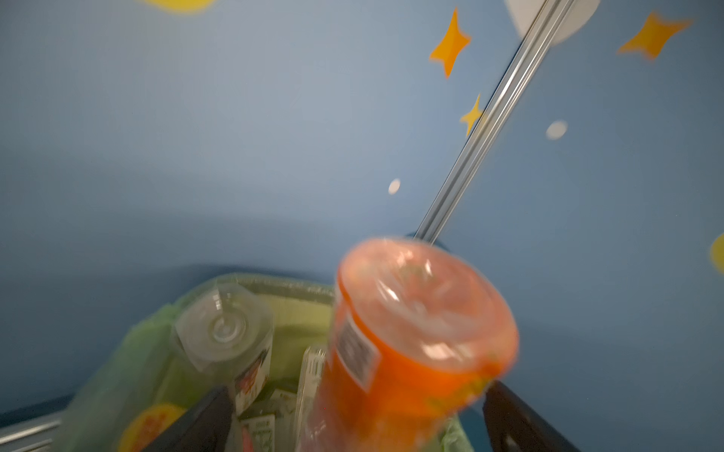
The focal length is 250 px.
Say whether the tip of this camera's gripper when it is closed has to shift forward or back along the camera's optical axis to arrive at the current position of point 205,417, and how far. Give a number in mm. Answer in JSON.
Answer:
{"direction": "back", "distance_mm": 19}

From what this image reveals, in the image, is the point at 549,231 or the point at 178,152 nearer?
the point at 178,152

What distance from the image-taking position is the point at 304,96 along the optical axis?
0.844ft

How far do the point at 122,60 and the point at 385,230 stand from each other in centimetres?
38.8

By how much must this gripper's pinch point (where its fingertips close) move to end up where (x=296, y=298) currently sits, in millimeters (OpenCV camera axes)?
(-67, 5, 185)

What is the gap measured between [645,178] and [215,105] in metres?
0.533

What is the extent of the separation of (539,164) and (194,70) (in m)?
0.492

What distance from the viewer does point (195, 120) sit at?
21.5cm

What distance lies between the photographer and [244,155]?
10.04 inches

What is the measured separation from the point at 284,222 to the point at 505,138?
1.368 ft

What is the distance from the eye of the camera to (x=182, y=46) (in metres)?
0.186

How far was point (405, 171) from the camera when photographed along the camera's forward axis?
42.1 cm

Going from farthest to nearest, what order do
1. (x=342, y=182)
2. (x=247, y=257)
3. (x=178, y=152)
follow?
(x=342, y=182)
(x=247, y=257)
(x=178, y=152)

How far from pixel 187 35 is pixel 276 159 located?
114 millimetres

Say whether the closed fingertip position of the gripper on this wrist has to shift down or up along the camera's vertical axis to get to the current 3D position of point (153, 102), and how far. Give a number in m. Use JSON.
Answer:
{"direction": "up", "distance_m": 0.153}

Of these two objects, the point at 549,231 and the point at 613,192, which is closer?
the point at 613,192

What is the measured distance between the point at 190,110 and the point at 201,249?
139 mm

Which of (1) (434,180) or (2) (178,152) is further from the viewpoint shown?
(1) (434,180)

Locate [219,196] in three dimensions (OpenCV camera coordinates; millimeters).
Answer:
(-145, -48, 263)

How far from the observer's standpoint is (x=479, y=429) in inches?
11.96

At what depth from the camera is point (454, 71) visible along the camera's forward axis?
359 mm

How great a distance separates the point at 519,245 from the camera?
45.3 centimetres

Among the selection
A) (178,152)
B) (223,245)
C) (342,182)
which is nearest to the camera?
(178,152)

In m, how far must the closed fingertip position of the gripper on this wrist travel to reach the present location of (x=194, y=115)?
0.238

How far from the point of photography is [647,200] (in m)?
0.346

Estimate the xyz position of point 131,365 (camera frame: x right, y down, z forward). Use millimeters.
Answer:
(-136, 67, 151)

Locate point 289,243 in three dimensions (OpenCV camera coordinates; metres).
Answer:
(-0.098, -0.002, 0.358)
